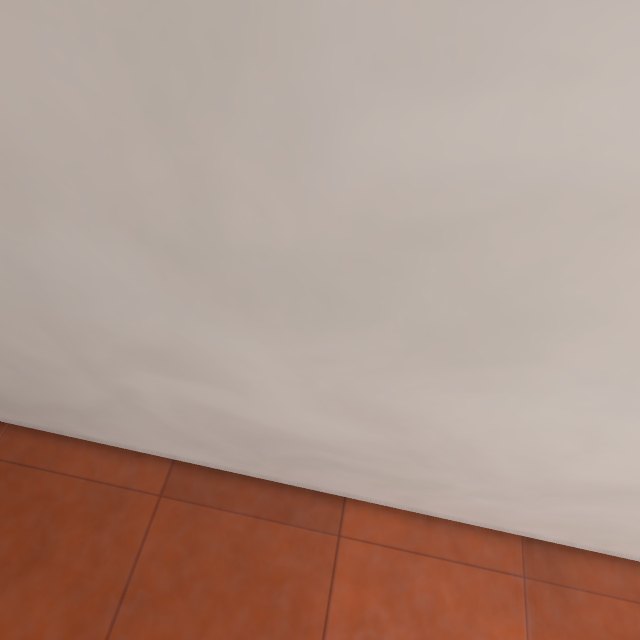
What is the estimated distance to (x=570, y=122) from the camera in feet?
0.908

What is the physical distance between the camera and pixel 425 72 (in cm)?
26.9

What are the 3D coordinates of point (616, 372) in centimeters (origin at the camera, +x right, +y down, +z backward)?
(33.1, 5.9, -49.0)

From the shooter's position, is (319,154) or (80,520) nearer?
(319,154)

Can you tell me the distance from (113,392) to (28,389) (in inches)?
9.89

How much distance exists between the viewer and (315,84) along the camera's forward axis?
0.945ft

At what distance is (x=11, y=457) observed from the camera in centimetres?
123.8

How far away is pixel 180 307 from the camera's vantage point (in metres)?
0.556

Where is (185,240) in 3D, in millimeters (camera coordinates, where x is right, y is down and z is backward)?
(-136, -80, -445)

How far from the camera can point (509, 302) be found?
0.428m

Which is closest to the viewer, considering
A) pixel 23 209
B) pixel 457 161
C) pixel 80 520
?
pixel 457 161

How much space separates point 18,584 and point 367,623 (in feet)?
2.830

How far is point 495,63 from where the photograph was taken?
0.257m

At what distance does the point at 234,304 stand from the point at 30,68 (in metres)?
0.285

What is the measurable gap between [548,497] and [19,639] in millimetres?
1231

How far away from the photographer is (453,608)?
1.112 metres

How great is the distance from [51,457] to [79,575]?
331mm

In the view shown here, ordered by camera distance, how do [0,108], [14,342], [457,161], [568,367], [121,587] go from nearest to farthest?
[457,161], [0,108], [568,367], [14,342], [121,587]

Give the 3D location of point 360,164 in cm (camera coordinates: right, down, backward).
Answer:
(3.1, -11.7, -33.2)

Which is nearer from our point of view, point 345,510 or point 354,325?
point 354,325

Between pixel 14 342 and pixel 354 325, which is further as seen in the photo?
pixel 14 342

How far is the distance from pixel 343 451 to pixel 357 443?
0.230 feet

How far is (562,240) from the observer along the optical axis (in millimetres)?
354
